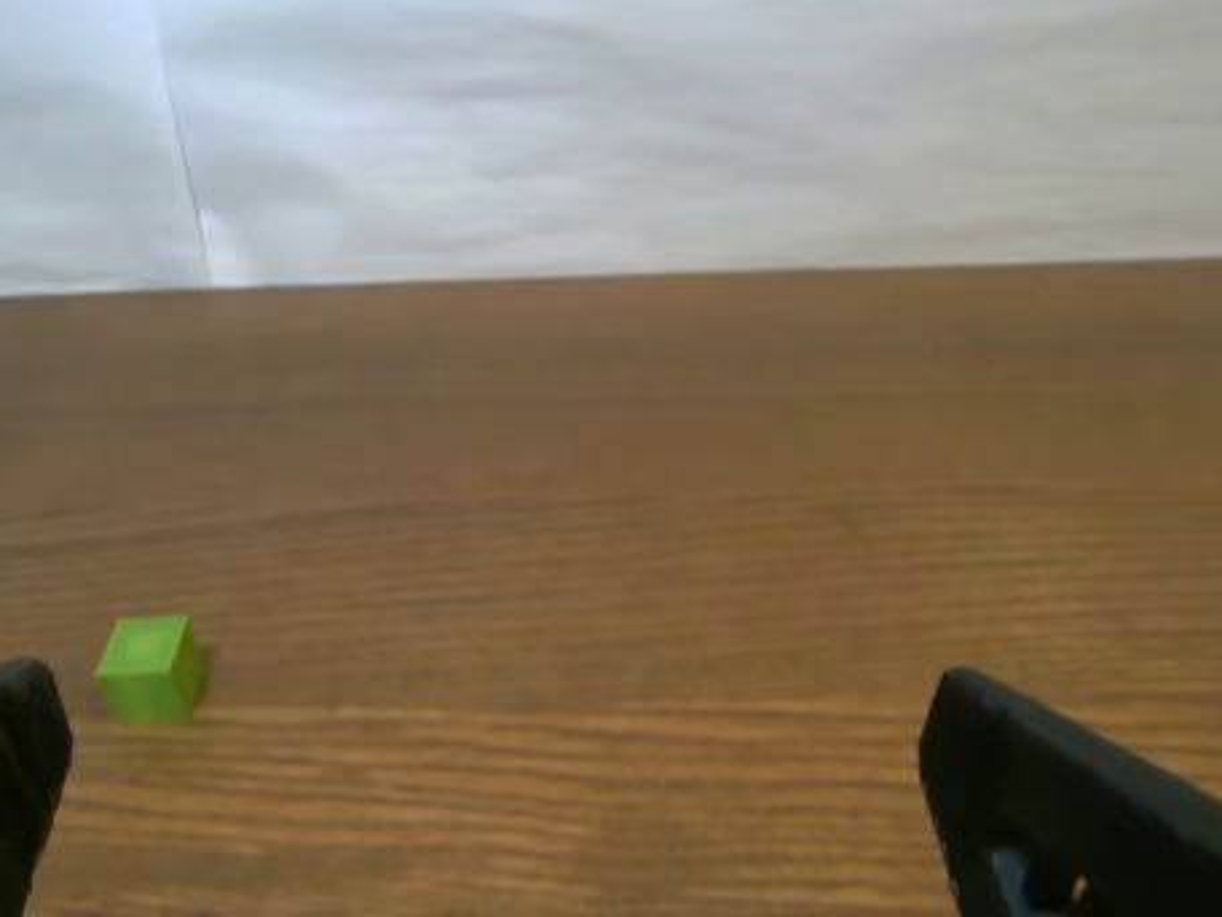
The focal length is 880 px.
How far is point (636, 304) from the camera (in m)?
0.594
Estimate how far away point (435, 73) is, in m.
0.563
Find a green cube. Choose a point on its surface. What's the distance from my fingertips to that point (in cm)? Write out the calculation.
Where the fingertips would meet: at (491, 713), depth ≈ 9.9 cm
Green cube: at (148, 668), depth ≈ 30.7 cm
Forward = object depth − fingertip depth = 30.7 − 9.9 = 20.8 cm
Right of the fingertips ≈ -12.0 cm
Down from the fingertips ≈ 4.8 cm
Total distance = √(forward² + right² + down²) = √(20.8² + (-12.0)² + 4.8²) = 24.5 cm
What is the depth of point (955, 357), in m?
0.510
